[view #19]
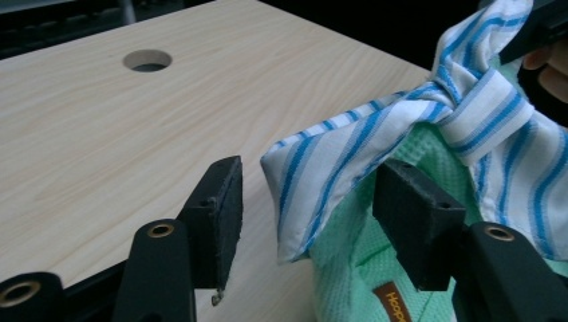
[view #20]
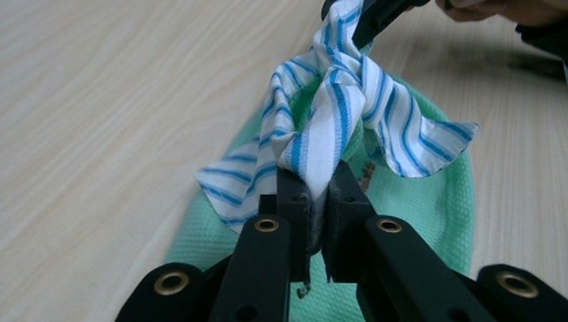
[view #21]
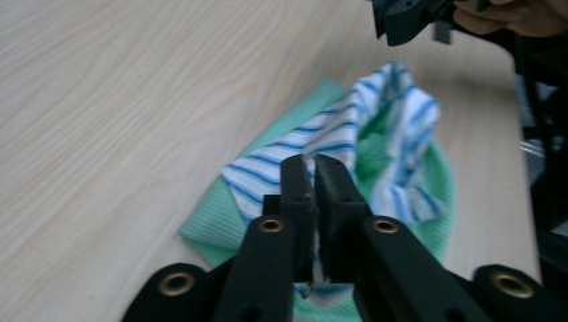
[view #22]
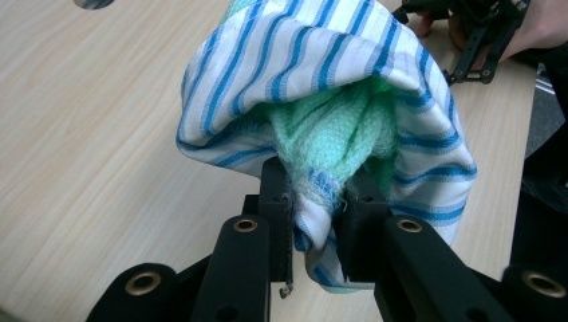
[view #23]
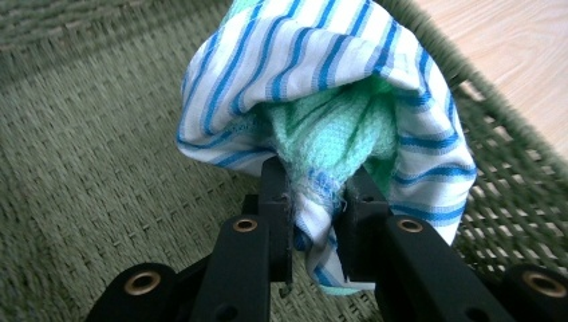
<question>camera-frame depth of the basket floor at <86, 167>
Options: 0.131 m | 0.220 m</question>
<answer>0.220 m</answer>
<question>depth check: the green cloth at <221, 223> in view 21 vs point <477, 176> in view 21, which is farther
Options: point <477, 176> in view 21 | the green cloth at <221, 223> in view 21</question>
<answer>point <477, 176> in view 21</answer>
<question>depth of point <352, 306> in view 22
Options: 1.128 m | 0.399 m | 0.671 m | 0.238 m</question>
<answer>0.238 m</answer>
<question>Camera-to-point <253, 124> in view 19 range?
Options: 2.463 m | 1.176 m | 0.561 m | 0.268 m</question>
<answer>0.268 m</answer>
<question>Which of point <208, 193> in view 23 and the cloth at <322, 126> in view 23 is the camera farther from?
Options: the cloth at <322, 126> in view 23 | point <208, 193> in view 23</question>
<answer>point <208, 193> in view 23</answer>
